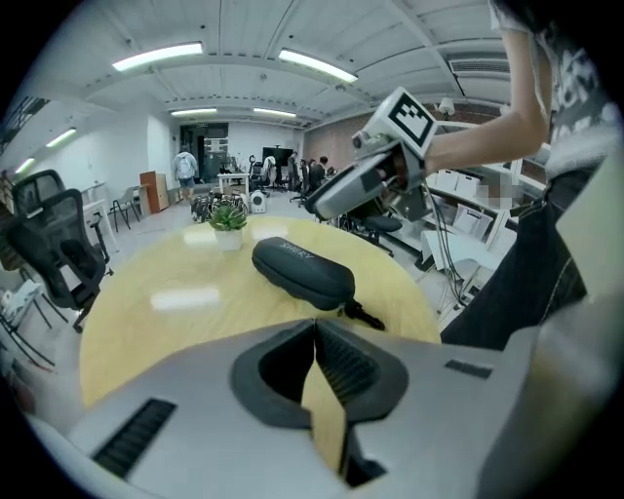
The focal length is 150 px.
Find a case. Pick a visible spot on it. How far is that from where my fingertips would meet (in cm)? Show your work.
Where the fingertips would meet: pixel (323, 314), depth ≈ 11.0 cm
Case: pixel (302, 273), depth ≈ 16.1 cm
Forward = object depth − fingertip depth = 16.1 − 11.0 = 5.1 cm
Right of the fingertips ≈ -1.9 cm
Down from the fingertips ≈ -2.4 cm
Distance = √(forward² + right² + down²) = √(5.1² + (-1.9)² + (-2.4)²) = 5.9 cm
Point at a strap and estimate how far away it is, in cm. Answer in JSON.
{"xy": [363, 315], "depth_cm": 17.4}
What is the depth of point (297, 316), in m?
0.168
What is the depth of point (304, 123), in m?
4.248
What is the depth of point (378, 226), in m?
1.488
